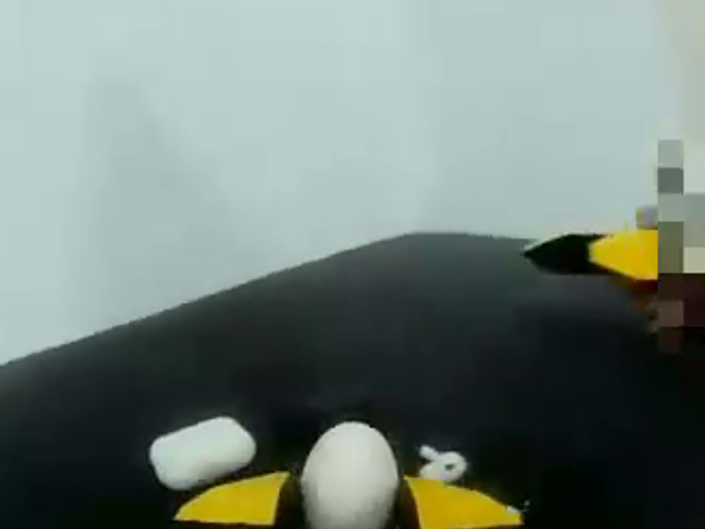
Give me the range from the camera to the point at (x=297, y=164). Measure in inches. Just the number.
27.0

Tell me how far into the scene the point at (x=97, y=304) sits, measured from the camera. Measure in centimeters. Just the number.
48.8

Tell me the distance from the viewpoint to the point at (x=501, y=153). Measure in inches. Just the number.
30.7

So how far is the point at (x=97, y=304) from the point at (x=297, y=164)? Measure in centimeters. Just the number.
35.9

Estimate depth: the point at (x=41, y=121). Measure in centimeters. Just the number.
40.7

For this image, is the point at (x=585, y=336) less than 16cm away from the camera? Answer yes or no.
no

